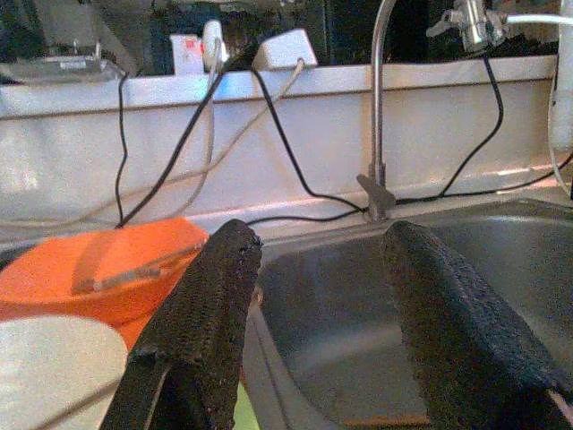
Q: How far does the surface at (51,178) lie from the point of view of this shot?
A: Around 48.4 cm.
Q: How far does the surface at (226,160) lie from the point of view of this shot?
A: Around 53.3 cm.
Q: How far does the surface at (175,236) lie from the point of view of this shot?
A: Around 41.5 cm.
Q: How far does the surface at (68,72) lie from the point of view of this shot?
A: Around 41.5 cm.
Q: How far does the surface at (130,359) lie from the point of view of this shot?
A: Around 6.1 cm.
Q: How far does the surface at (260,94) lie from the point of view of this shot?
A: Around 51.4 cm.
